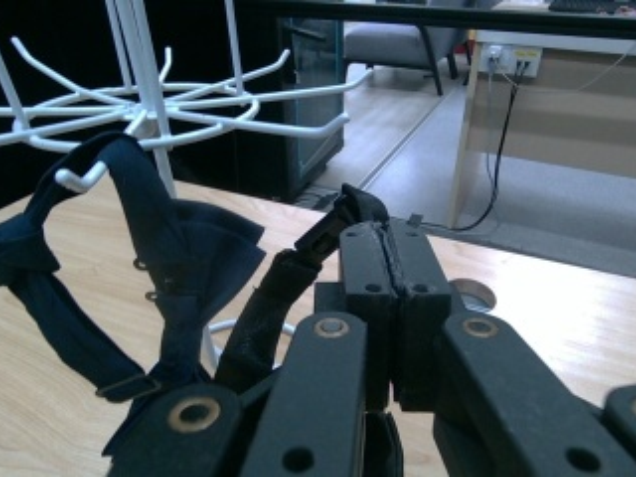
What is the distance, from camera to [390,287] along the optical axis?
8.3cm

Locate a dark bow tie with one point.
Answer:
(267, 309)

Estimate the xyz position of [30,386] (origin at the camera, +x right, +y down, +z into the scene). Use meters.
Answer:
(-0.208, 0.108, 0.325)

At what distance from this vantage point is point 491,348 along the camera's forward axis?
0.210ft

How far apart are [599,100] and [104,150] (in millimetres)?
1414

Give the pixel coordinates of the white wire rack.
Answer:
[148, 100]

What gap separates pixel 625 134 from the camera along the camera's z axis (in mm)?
1203

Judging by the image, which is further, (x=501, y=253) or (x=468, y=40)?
(x=468, y=40)

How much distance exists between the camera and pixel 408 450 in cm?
26.9

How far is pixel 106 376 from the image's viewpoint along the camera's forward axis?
0.158 m

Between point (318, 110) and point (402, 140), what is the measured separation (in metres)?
0.685

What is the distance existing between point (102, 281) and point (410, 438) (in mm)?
315

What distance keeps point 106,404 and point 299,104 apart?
1486mm

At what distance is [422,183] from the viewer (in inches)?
77.28

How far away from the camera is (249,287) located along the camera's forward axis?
0.407 m

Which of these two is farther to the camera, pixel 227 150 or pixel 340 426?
pixel 227 150

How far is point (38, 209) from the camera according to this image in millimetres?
135

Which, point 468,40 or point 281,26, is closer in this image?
point 281,26

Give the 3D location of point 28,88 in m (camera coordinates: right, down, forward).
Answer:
(-0.722, -0.377, 1.122)
